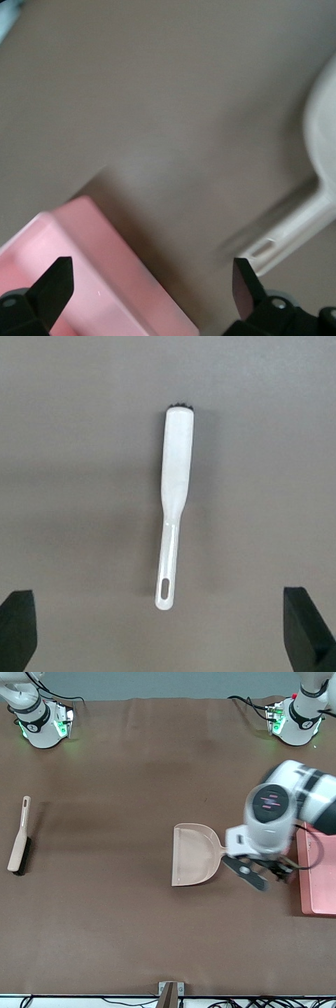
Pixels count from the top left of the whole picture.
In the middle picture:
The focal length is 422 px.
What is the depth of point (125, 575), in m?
0.648
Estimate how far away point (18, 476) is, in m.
0.635
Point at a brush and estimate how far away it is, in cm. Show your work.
Position in the image: (175, 461)
Edge pixels: (166, 610), (180, 405)
Span in pixels = sqrt((180 - 166)^2 + (610 - 405)^2) = 205 px
Actual span ≈ 27.7 cm
Distance = focal length * actual span / span in pixels = 422 * 27.7 / 205 = 57.0 cm
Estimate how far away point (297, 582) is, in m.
0.648
